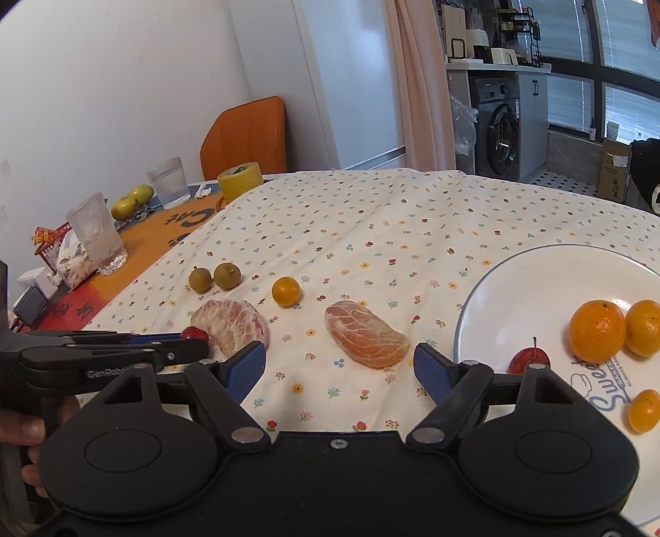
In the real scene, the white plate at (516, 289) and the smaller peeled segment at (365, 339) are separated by 10.8 cm, point to point.
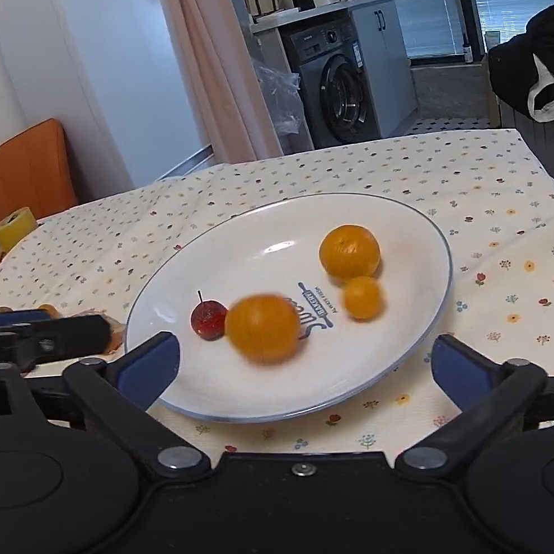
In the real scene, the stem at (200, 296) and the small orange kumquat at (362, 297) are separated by 12.2 cm, point to point.
